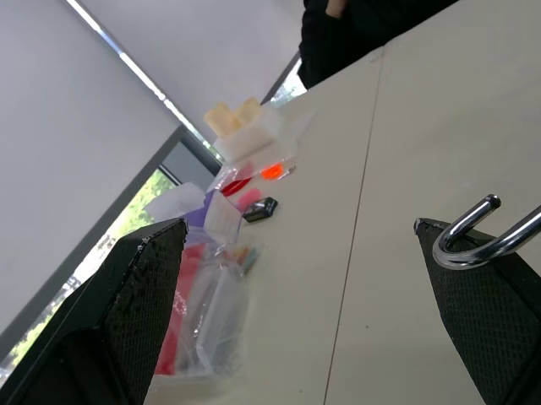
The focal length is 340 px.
Can you tell me which is farther away, the surface at column 228, row 170 or the surface at column 489, row 251? Answer in a sentence. Answer: Depth comparison of the surface at column 228, row 170 and the surface at column 489, row 251: the farther is the surface at column 228, row 170.
Compared with the surface at column 462, row 315, is the surface at column 305, row 154 closer to the camera? True or false? Answer: false
I'm wondering how far the surface at column 305, row 154 is from the surface at column 195, row 306. Measure in centimetres. Roughly is fine. Answer in a sentence. Answer: The straight-line distance between the surface at column 195, row 306 and the surface at column 305, row 154 is 29 cm.
